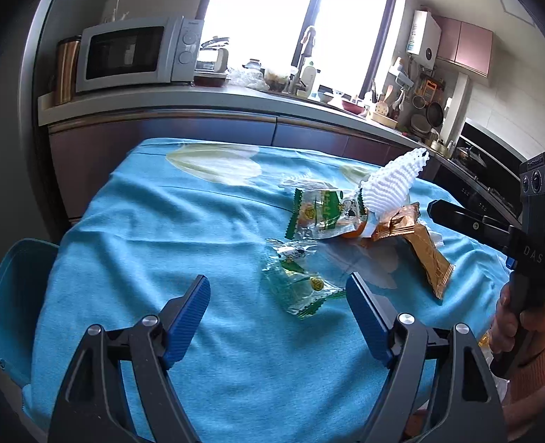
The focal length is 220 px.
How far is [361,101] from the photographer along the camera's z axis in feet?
4.633

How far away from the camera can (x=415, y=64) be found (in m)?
1.198

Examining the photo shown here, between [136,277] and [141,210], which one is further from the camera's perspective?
[141,210]

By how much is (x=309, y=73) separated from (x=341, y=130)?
1.810 ft

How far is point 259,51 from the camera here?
956 mm

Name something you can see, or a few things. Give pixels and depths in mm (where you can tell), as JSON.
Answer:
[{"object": "wrappers", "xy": [318, 213], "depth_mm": 210}, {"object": "bin", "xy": [17, 295]}, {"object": "counter", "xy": [164, 99], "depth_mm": 434}]

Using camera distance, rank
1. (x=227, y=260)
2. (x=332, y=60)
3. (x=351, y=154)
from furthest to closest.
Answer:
(x=332, y=60), (x=351, y=154), (x=227, y=260)

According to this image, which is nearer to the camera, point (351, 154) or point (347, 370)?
point (347, 370)

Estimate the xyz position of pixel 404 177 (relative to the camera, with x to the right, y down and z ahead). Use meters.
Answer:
(0.153, -0.051, 0.212)

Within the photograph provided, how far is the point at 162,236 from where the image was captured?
0.588 feet

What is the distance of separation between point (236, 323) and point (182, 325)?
0.217ft

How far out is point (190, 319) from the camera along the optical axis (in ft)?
0.283

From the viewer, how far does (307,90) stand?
3.469ft

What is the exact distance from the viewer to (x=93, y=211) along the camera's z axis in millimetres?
172

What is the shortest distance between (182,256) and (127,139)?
487mm

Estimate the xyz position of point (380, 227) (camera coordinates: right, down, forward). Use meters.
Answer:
(0.115, 0.006, 0.209)

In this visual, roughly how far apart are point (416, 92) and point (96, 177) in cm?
237.3

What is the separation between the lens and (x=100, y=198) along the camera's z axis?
0.625 ft
